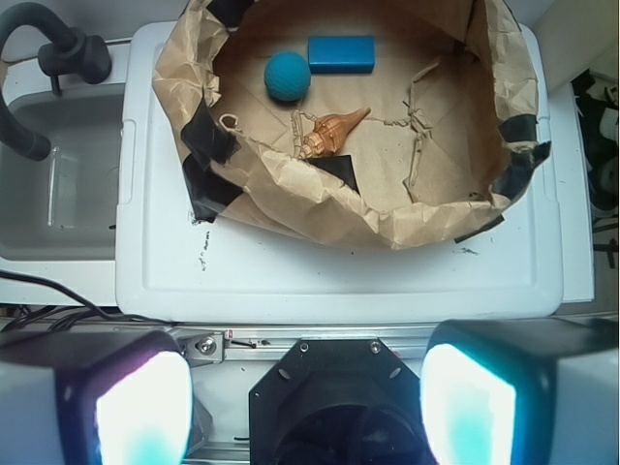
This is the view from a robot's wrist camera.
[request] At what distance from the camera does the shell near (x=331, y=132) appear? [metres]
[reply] That's 0.302 m.
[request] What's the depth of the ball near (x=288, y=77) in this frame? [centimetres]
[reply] The ball near (x=288, y=77) sits about 29.9 cm away.
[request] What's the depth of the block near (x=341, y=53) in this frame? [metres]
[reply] Close to 0.317 m.
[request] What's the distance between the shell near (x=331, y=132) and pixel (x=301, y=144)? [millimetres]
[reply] About 31 mm apart.
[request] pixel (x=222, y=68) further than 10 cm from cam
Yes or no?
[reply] Yes.
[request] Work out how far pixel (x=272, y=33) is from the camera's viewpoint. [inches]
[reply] Close to 12.8 in.
